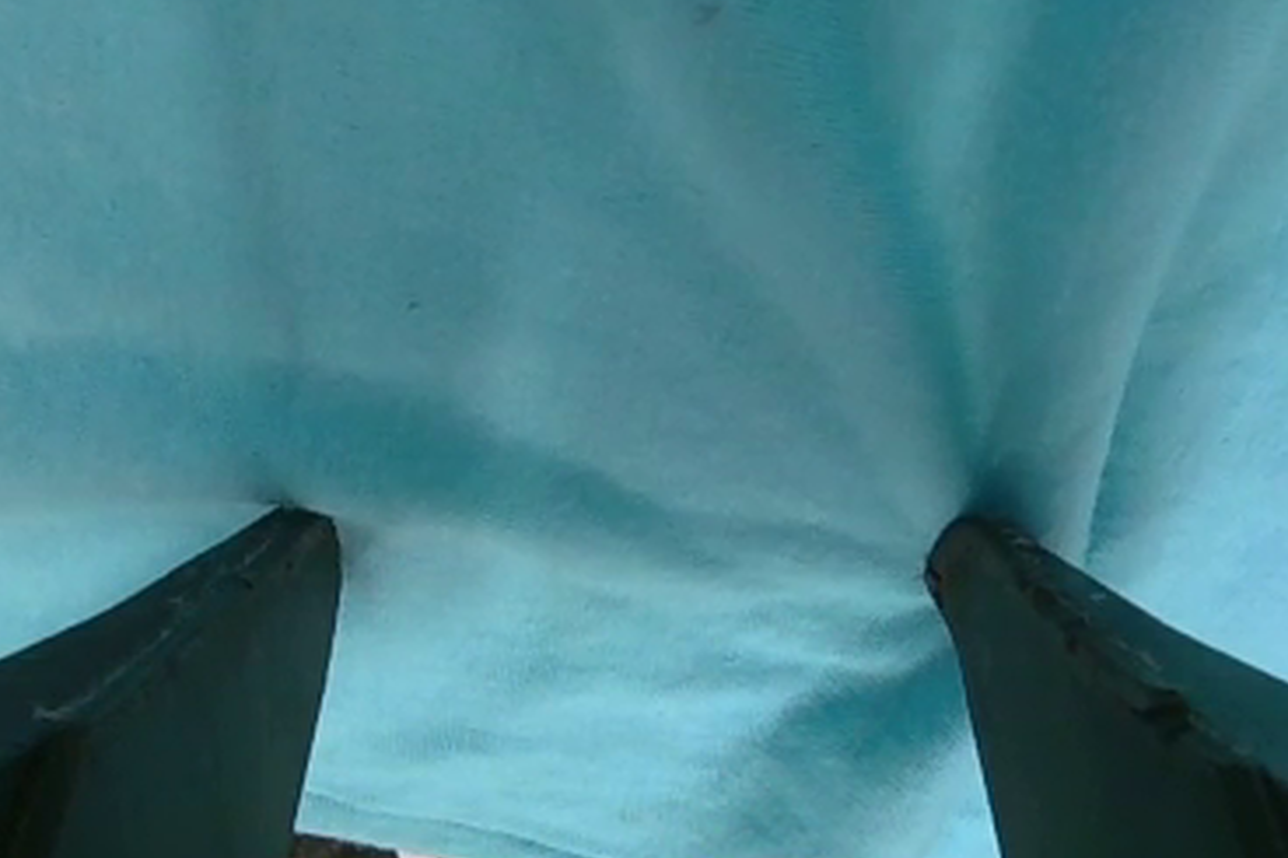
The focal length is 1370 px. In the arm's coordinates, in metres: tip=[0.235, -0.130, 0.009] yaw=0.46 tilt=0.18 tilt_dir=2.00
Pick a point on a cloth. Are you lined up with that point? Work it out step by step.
Cloth: at (663, 61)
Going straight down, the gripper lands at: (645, 546)
Offset right in the picture: about 0.001 m
Offset up in the picture: about 0.056 m
Picture right, in the arm's axes = (cos(yaw), sin(yaw)) = (cos(0.46), sin(0.46)) = (0.896, 0.444)
Picture up, in the arm's axes = (-sin(yaw), cos(yaw)) = (-0.444, 0.896)
Move = offset right * picture right + offset up * picture up = 0.001 * (0.896, 0.444) + 0.056 * (-0.444, 0.896) = (-0.024, 0.051) m
Goal = tip + move = (0.235, -0.130) + (-0.024, 0.051) = (0.211, -0.079) m
Length of the move = sqrt((-0.024)^2 + 0.051^2) = 0.056 m
Lined up (within 0.02 m)? 0.056 >= 0.02, so no
